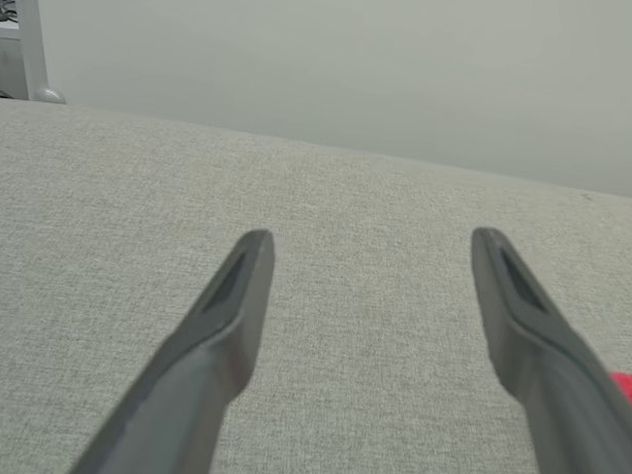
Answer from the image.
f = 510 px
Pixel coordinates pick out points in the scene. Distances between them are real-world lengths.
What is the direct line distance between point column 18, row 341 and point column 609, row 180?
~73 cm
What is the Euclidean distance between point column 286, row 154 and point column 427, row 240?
~15 cm
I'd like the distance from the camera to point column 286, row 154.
~43 cm
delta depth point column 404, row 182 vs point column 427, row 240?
~7 cm
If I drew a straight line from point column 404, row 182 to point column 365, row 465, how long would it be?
~25 cm
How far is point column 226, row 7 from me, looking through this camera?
~61 cm
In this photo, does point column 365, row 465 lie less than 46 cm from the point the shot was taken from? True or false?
true
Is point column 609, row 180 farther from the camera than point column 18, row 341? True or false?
true
